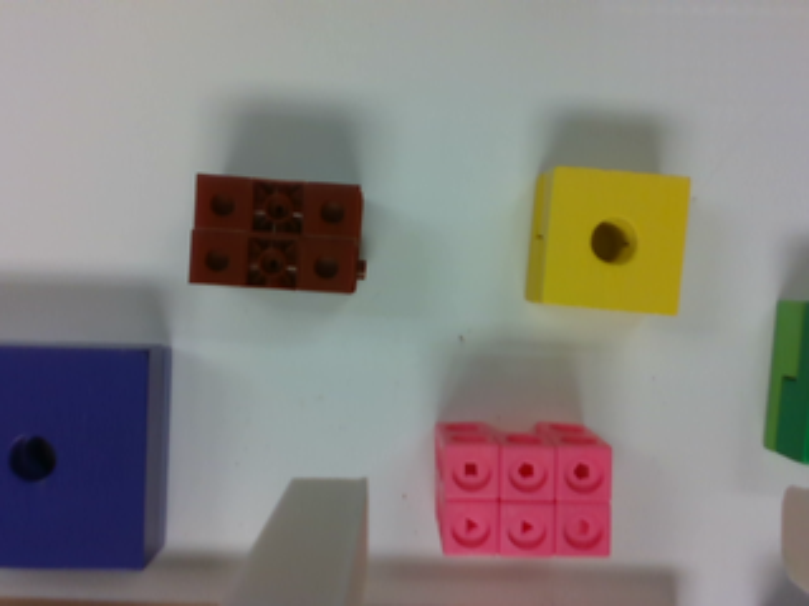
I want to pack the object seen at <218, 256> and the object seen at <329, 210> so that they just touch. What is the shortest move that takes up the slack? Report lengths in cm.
around 2.0 centimetres

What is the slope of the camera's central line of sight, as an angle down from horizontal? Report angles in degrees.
around 87°

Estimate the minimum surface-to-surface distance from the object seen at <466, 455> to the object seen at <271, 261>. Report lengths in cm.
around 7.5 centimetres

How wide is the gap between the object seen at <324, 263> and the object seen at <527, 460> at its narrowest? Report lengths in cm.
around 7.5 centimetres

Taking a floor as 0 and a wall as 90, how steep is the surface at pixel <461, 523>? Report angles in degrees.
around 4°

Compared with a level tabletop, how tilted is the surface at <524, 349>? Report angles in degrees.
around 0°

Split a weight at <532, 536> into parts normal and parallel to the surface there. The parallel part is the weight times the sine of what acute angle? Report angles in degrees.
around 4°

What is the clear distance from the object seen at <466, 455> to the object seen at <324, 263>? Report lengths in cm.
around 6.2 centimetres

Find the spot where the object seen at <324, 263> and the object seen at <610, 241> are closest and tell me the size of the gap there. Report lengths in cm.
around 6.4 centimetres

